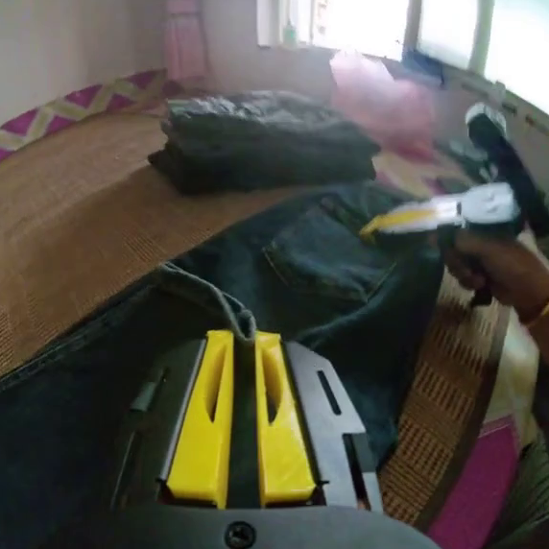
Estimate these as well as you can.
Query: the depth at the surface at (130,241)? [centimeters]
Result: Estimated at 42.0 cm.
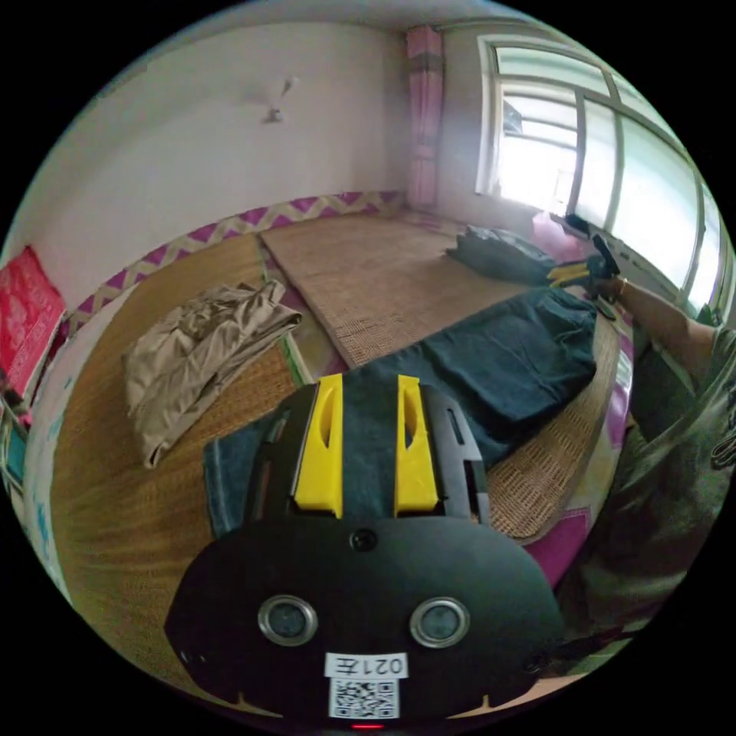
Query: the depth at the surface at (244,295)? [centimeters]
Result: Estimated at 51.1 cm.
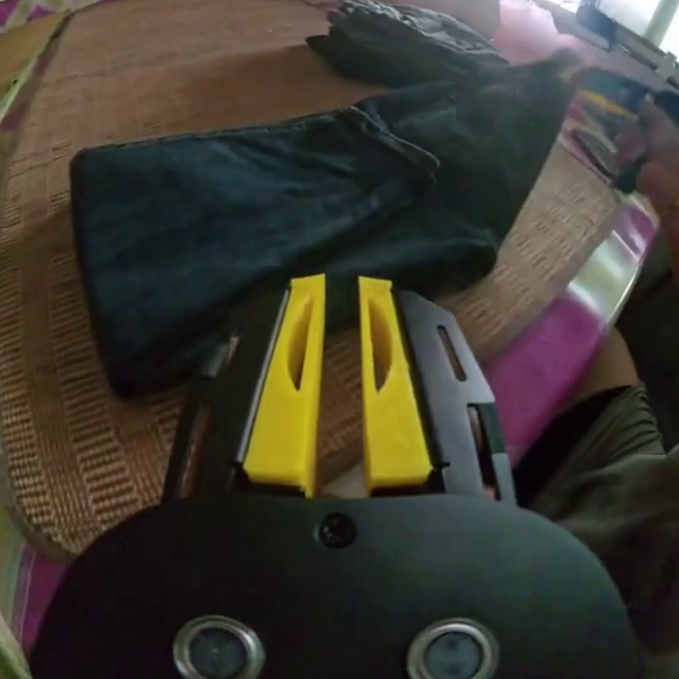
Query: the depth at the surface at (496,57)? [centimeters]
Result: Estimated at 54.3 cm.
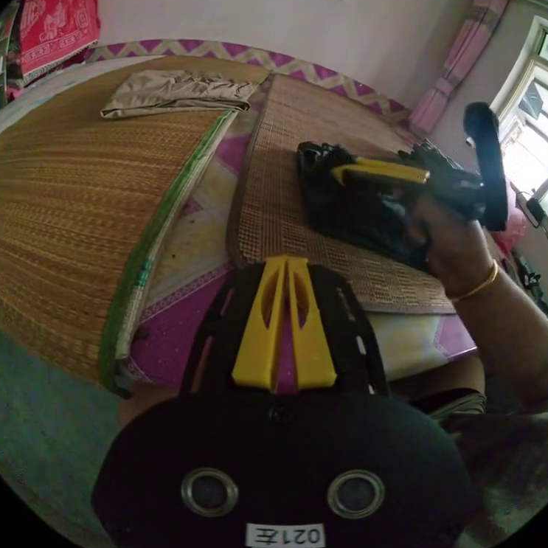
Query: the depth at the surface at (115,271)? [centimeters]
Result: Estimated at 21.2 cm.
